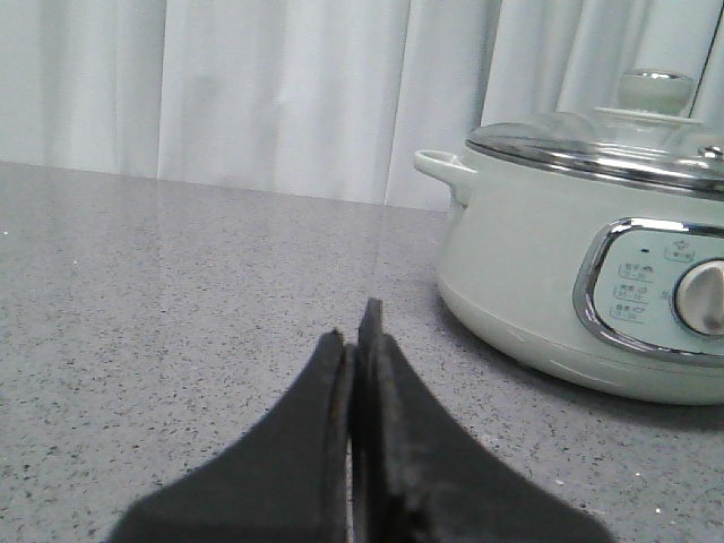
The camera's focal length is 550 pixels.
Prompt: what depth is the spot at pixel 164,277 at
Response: ~44.4 cm

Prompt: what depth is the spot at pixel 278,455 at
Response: ~7.1 cm

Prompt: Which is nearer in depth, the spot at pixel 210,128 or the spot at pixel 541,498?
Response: the spot at pixel 541,498

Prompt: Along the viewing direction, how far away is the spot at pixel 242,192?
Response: ~76.5 cm

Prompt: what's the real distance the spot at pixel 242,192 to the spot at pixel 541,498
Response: ~73.4 cm

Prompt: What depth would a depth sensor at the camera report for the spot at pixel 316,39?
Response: ~72.1 cm

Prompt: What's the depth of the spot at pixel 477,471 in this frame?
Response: ~6.9 cm

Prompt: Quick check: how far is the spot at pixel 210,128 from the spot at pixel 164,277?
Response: ~36.0 cm

